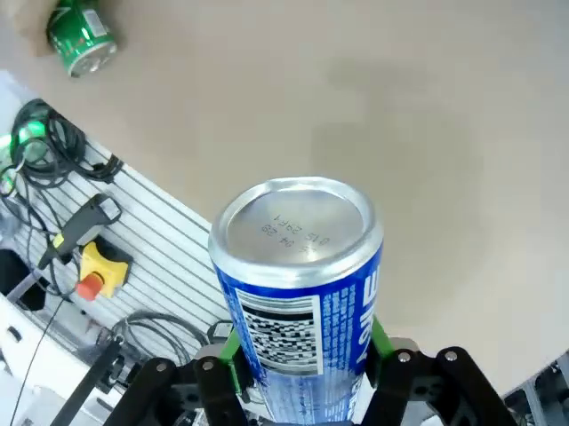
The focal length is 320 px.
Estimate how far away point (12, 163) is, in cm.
33.6
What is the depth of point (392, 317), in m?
0.269
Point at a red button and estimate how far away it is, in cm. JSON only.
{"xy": [89, 289], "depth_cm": 41.2}
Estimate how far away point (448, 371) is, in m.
0.084
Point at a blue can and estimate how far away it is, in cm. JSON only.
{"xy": [299, 284], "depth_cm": 7.4}
